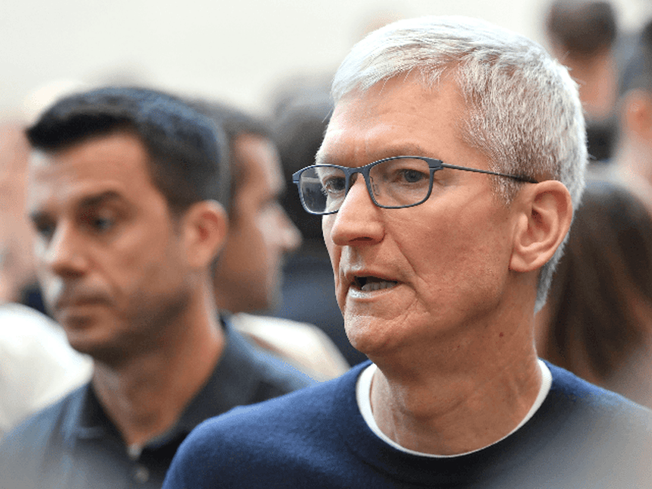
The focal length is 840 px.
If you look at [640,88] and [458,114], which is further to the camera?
[640,88]

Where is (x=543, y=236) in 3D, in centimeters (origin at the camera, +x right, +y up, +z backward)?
(43, 2, -167)

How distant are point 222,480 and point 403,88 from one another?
0.88 m

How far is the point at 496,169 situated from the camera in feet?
5.27

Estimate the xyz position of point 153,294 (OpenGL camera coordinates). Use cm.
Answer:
(-51, -15, -247)

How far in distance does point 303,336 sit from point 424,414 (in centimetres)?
162

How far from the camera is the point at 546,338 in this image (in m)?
2.32

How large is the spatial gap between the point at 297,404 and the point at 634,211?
1210 millimetres

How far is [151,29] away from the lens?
823cm

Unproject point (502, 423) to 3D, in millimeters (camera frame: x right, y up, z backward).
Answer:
(346, -351, -1646)

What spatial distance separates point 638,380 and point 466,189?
95 centimetres

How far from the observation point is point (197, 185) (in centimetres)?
267

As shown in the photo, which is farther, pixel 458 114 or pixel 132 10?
pixel 132 10

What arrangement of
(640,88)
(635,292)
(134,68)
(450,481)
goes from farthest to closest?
(134,68) > (640,88) > (635,292) > (450,481)

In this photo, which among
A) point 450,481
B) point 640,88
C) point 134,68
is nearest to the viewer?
point 450,481

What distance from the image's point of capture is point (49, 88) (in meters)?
6.18

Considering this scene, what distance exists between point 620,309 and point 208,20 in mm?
6569

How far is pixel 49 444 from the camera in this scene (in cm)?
252

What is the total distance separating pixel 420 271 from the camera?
1565 mm

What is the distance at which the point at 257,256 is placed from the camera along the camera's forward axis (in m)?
3.46

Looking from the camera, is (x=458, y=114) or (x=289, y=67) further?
(x=289, y=67)

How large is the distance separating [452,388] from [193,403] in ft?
3.47

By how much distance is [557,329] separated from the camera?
2.33 meters
